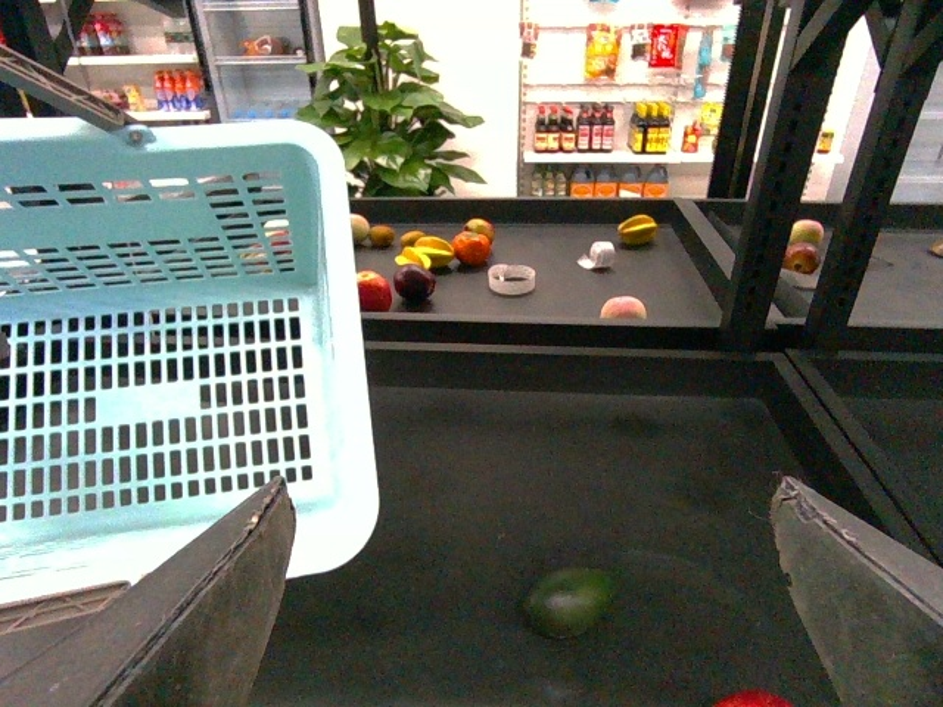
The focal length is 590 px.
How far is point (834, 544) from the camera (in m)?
0.082
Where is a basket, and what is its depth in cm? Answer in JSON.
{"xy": [181, 368], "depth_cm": 49.3}
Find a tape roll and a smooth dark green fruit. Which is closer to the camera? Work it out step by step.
Tape roll: at (512, 280), depth ≈ 123.9 cm
Smooth dark green fruit: at (568, 600), depth ≈ 53.7 cm
Comparison: 53.7 < 123.9
Closer: smooth dark green fruit
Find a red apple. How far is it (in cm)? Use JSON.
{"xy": [374, 290], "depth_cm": 113.1}
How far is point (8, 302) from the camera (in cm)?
46.3
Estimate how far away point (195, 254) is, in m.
0.433
